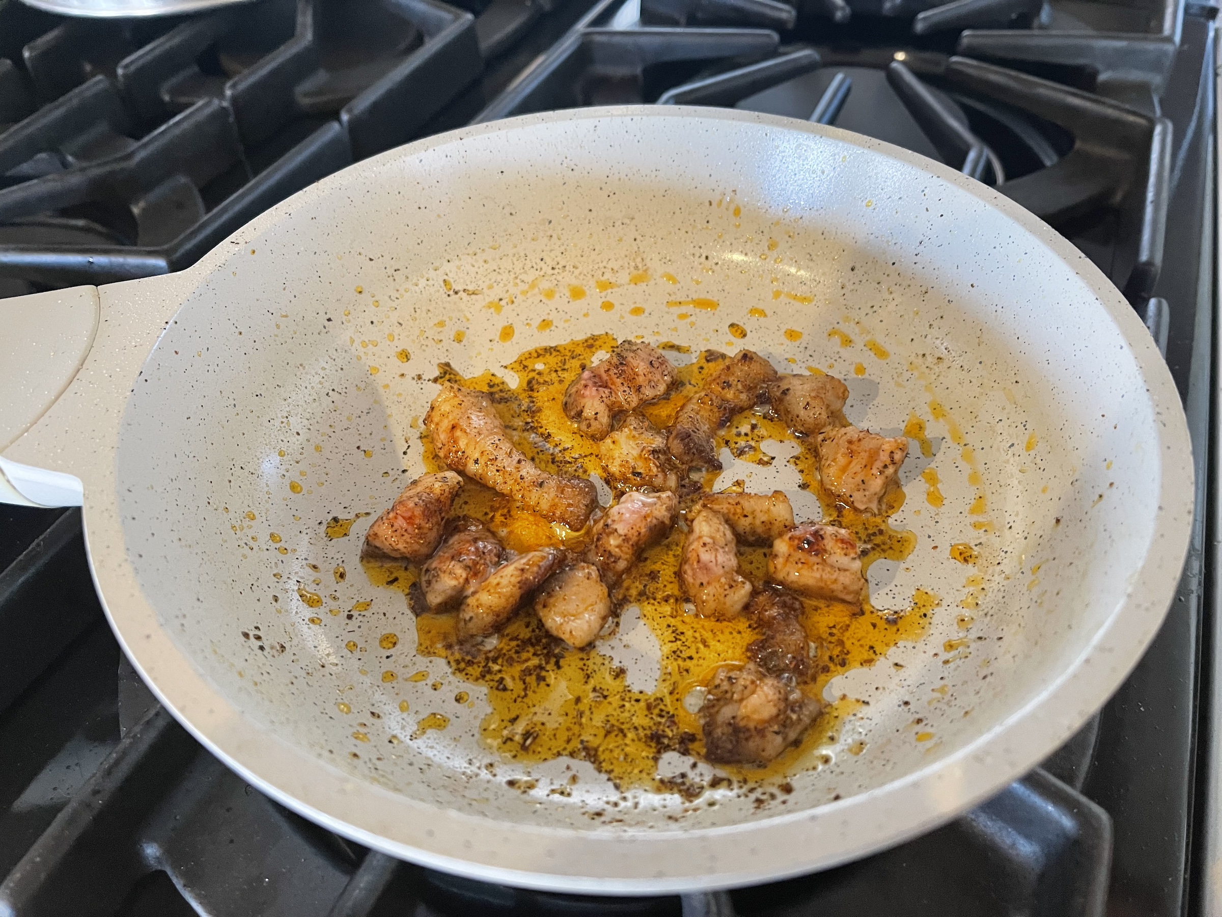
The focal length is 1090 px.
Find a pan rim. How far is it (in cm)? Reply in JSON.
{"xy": [889, 800], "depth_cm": 23.0}
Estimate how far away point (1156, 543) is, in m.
0.26
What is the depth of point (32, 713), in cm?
29.8
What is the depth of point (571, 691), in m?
0.30
